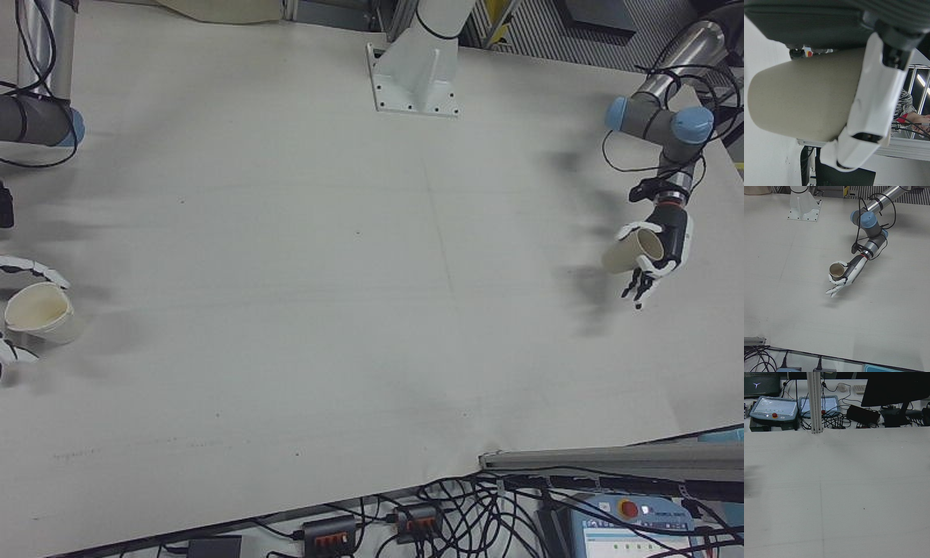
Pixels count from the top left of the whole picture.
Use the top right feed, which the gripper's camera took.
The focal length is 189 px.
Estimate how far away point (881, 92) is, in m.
0.078
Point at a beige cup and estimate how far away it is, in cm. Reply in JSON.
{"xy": [806, 98], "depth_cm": 11.4}
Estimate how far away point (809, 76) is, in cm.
11.6
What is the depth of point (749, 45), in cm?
33.3
